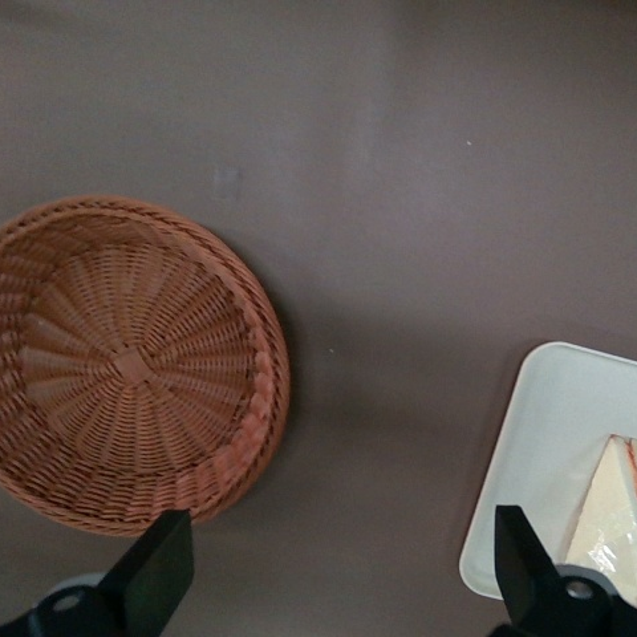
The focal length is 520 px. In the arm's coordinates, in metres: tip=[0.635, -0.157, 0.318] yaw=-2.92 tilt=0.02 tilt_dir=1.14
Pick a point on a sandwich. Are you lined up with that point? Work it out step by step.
Sandwich: at (627, 523)
Spot straight below the gripper: (366, 321)
Offset right in the image ~ 0.220 m
Offset up in the image ~ -0.164 m
Image right, in the arm's axes = (cos(yaw), sin(yaw)) = (cos(-2.92), sin(-2.92)) = (-0.976, -0.220)
Image up, in the arm's axes = (-sin(yaw), cos(yaw)) = (0.220, -0.976)
Move = offset right * image right + offset up * image up = 0.220 * (-0.976, -0.220) + (-0.164) * (0.220, -0.976) = (-0.251, 0.112) m
Goal = tip + move = (0.635, -0.157) + (-0.251, 0.112) = (0.384, -0.045) m
Length of the move = sqrt((-0.251)**2 + 0.112**2) = 0.275 m
Lined up (within 0.02 m)? 0.275 >= 0.02, so no
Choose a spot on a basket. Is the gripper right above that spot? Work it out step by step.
Basket: at (124, 358)
Spot straight below the gripper: (366, 321)
Offset right in the image ~ -0.221 m
Offset up in the image ~ -0.029 m
Image right, in the arm's axes = (cos(yaw), sin(yaw)) = (cos(-2.92), sin(-2.92)) = (-0.976, -0.220)
Image up, in the arm's axes = (-sin(yaw), cos(yaw)) = (0.220, -0.976)
Move = offset right * image right + offset up * image up = -0.221 * (-0.976, -0.220) + (-0.029) * (0.220, -0.976) = (0.209, 0.077) m
Goal = tip + move = (0.635, -0.157) + (0.209, 0.077) = (0.844, -0.080) m
Length of the move = sqrt(0.209**2 + 0.077**2) = 0.223 m
Lined up (within 0.02 m)? 0.223 >= 0.02, so no
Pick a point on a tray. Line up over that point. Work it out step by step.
Tray: at (573, 398)
Spot straight below the gripper: (366, 321)
Offset right in the image ~ 0.193 m
Offset up in the image ~ -0.074 m
Image right, in the arm's axes = (cos(yaw), sin(yaw)) = (cos(-2.92), sin(-2.92)) = (-0.976, -0.220)
Image up, in the arm's axes = (-sin(yaw), cos(yaw)) = (0.220, -0.976)
Move = offset right * image right + offset up * image up = 0.193 * (-0.976, -0.220) + (-0.074) * (0.220, -0.976) = (-0.205, 0.030) m
Goal = tip + move = (0.635, -0.157) + (-0.205, 0.030) = (0.430, -0.127) m
Length of the move = sqrt((-0.205)**2 + 0.030**2) = 0.207 m
Lined up already (within 0.02 m)? 0.207 >= 0.02, so no
